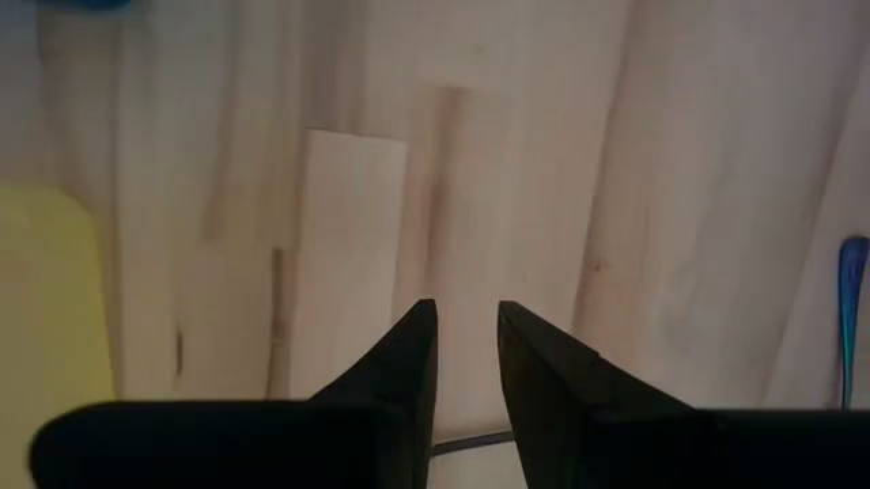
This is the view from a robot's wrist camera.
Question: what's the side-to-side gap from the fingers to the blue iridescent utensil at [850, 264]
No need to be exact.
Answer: Right 0.23 m.

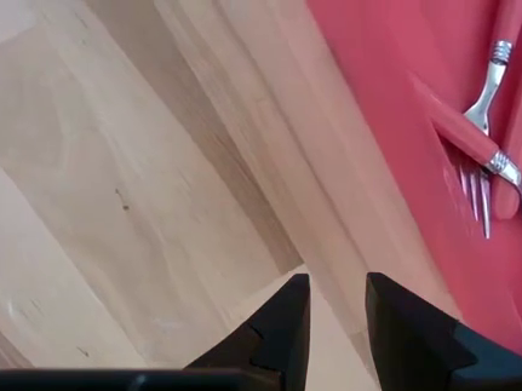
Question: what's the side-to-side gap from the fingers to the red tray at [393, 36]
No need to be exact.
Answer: Right 0.03 m.

